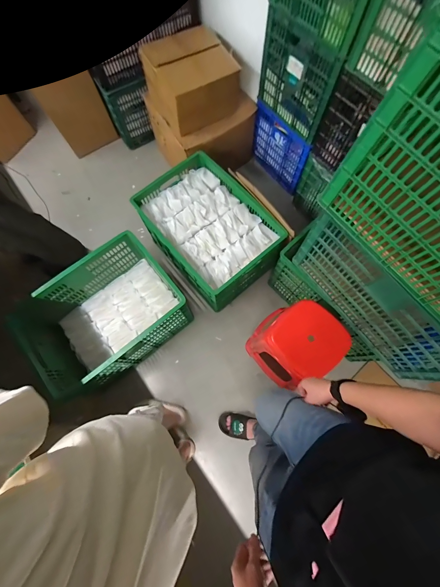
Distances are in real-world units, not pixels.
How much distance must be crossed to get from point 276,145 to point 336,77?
531 millimetres

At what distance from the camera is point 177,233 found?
4.119 feet

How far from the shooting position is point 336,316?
3.651 feet

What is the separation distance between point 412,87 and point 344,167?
0.639 ft

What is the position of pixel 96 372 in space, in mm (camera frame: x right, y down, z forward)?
(-493, 318, 1035)

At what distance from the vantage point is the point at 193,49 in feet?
4.31

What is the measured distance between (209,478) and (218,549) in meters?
0.31

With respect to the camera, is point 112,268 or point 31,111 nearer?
point 112,268

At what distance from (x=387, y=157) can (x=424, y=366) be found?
2.242 feet

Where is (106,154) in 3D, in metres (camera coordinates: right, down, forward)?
(-0.806, -0.991, 1.837)

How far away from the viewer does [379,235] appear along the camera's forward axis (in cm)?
66.1

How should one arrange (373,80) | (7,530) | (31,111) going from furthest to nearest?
(31,111)
(373,80)
(7,530)

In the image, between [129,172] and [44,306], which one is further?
[129,172]

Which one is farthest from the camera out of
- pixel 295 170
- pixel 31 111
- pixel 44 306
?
pixel 31 111

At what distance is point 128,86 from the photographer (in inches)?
57.03

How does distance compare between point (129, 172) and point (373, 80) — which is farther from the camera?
point (129, 172)

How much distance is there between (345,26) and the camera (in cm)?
90.7

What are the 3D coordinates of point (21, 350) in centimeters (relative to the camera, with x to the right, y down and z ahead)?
(-78.0, 22.3, 101.4)

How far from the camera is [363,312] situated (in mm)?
959

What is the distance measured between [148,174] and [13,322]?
125.1cm

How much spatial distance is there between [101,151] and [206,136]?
34.92 inches

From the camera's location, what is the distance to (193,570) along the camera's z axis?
1.17 m

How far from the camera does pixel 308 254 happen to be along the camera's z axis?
1.02m
